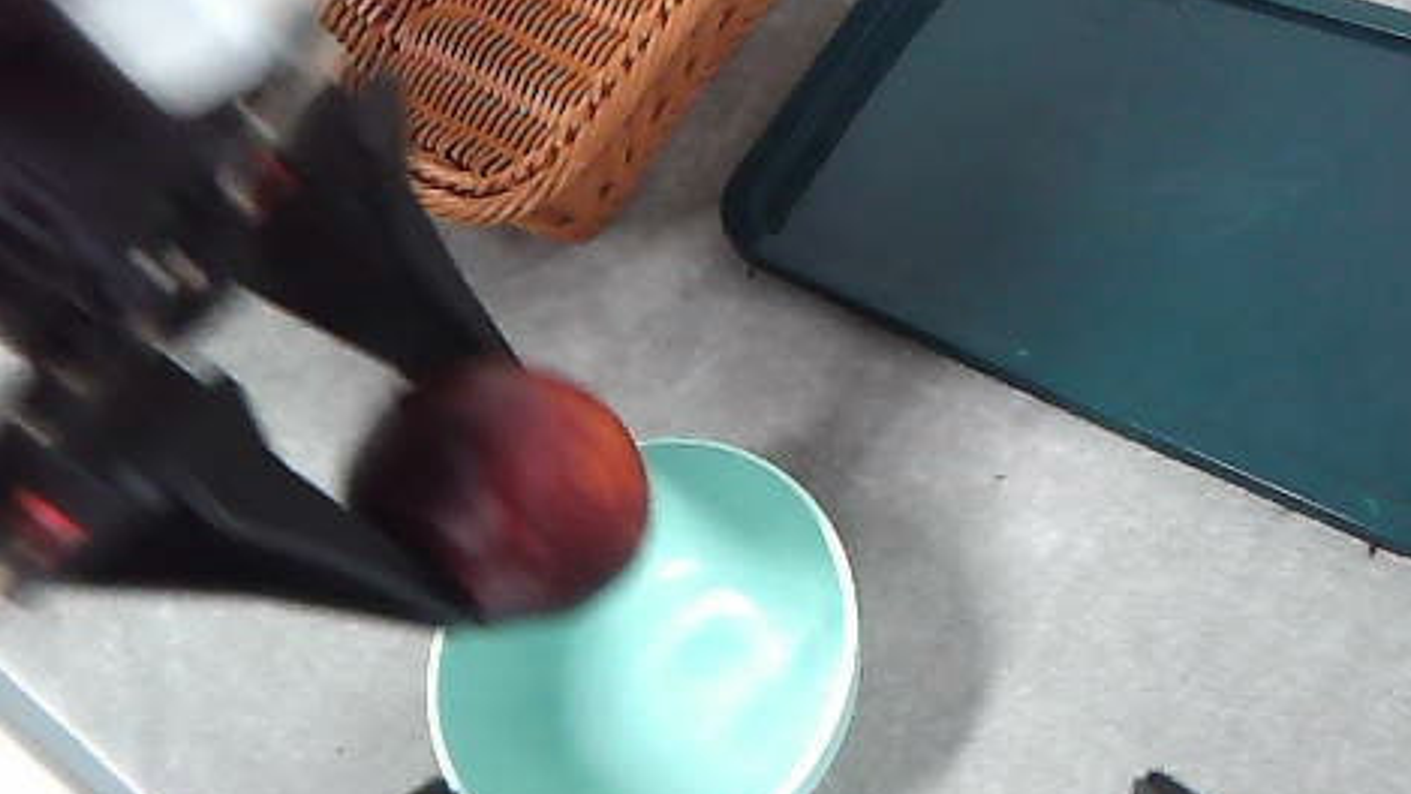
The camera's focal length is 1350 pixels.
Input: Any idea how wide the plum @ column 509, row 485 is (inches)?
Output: 2.1 inches
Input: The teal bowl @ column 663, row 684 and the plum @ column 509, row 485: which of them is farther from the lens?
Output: the teal bowl
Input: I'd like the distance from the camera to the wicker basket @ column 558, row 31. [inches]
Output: 20.7 inches
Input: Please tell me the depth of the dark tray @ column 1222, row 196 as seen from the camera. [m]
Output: 0.417 meters
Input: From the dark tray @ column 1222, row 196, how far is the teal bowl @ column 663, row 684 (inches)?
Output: 8.9 inches
